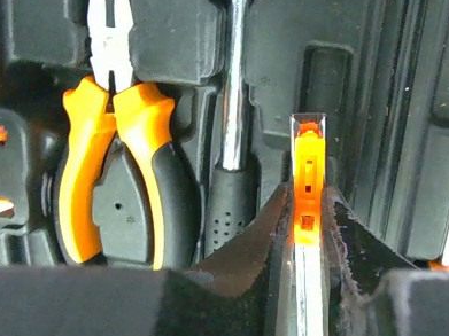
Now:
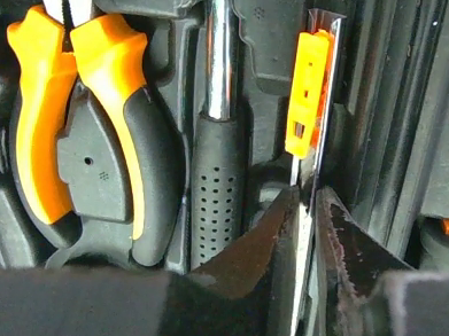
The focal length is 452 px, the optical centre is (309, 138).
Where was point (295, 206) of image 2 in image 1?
moved
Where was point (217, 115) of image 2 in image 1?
[230, 166]
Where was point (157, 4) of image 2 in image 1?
[184, 74]
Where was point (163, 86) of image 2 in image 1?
[186, 142]
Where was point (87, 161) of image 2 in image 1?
[117, 206]
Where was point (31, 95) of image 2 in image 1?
[77, 148]
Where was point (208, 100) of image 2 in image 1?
[222, 153]
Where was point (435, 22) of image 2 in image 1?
[407, 88]
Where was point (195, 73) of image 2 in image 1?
[213, 132]
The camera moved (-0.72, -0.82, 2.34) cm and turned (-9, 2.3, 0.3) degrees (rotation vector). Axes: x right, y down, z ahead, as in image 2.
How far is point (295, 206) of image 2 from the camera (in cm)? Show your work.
In image 1: it moved, so can't triangulate
Depth by eye ≈ 12.2 cm
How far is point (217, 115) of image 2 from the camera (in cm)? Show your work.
In image 1: (230, 166)
Lens distortion: small
Without the rotation = (230, 166) rotated by (9, -2.3, -0.3) degrees = (211, 95)
Shift in y = 95 - 115 = -20 px
Pixels from centre = 95 - 138 = -43 px
Depth = (focal length × move down - pixels from centre × move ahead) / shift = (452 × (-0.82) - (-43) × 2.34) / (-20) = (-370.64 - (-100.62)) / (-20) = -270.02 / (-20) = 13.5 cm
